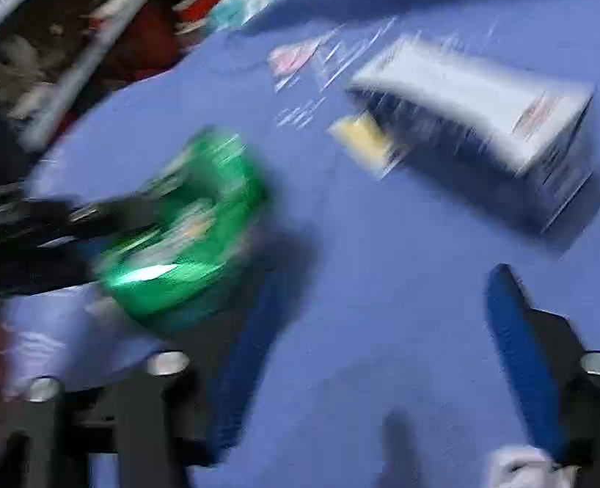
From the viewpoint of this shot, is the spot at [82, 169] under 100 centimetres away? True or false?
True.

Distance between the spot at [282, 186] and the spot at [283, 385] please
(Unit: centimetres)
A string stretched from the spot at [282, 186] to the spot at [283, 385] would measure 14.1 centimetres.

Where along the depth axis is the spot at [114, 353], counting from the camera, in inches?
The estimated depth of the spot at [114, 353] from the camera is 11.9 inches.

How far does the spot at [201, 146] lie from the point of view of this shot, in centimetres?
Measured from the camera, the spot at [201, 146] is 23.8 centimetres away.

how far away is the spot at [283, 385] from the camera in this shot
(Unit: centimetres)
From the viewpoint of this photo, the spot at [283, 385] is 21.2 centimetres away.

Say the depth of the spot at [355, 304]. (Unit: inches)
The spot at [355, 304] lies at roughly 8.5 inches from the camera.

